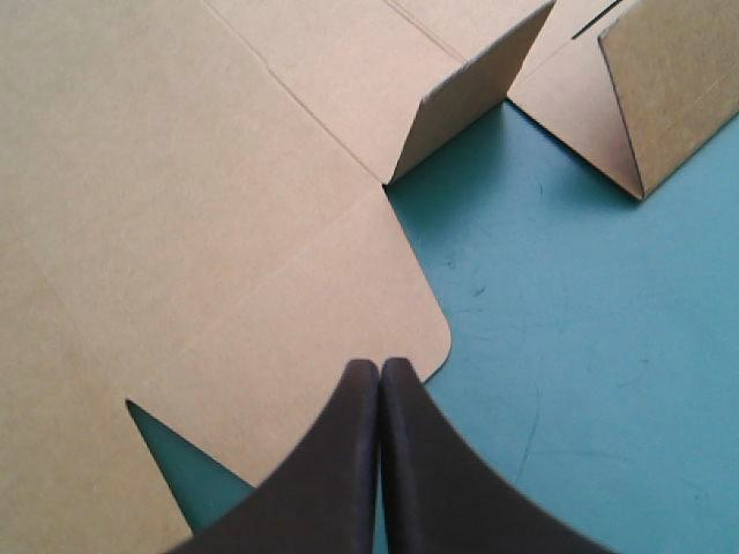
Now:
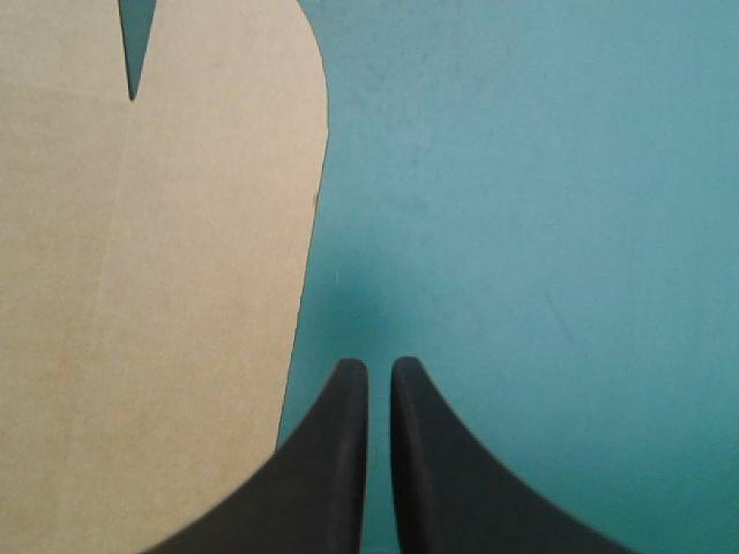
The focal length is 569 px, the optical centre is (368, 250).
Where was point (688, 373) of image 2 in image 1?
out of view
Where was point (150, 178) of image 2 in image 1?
[386, 110]
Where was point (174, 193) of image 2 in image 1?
[405, 121]
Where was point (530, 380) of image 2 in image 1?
out of view
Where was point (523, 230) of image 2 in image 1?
[720, 149]
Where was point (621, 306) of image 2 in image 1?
out of view
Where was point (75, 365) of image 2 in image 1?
[316, 246]
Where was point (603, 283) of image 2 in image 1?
out of view
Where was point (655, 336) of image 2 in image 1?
out of view
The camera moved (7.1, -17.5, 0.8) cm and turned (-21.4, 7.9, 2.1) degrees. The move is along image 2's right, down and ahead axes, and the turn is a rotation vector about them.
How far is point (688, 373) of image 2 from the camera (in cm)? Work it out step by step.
Same point in image 1: out of view, so can't triangulate
Depth ≈ 30.4 cm
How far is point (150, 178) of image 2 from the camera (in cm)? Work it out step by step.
Same point in image 1: (386, 110)
Lens distortion: small
Without the rotation = (386, 110) rotated by (21.4, -7.9, -2.1) degrees = (292, -153)
Disparity in y = -153 - 178 = -331 px
Pixels from centre = -153 - 250 = -403 px
Depth = (focal length × move down - pixels from centre × move ahead) / disparity = (569 × (-17.5) - (-403) × 0.8) / (-331) = (-9957.5 - (-322.4)) / (-331) = -9635.1 / (-331) = 29.1 cm
